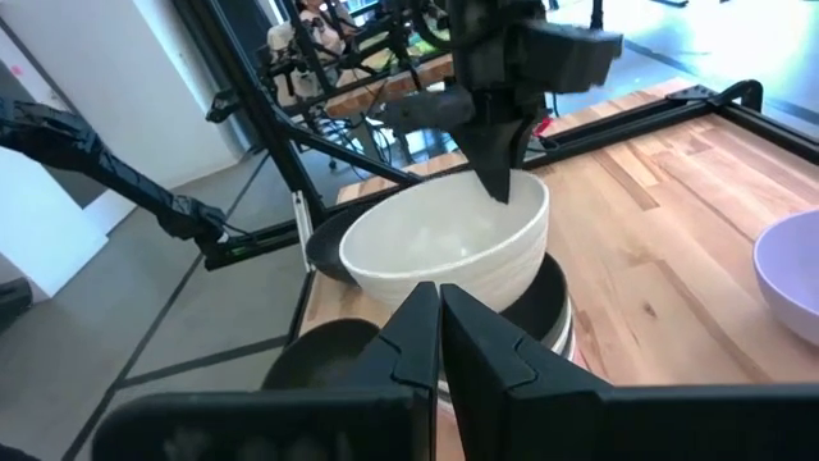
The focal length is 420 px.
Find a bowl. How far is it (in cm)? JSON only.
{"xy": [440, 250], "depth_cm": 36.5}
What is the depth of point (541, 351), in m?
0.070
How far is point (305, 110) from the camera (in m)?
1.923
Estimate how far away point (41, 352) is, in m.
2.828
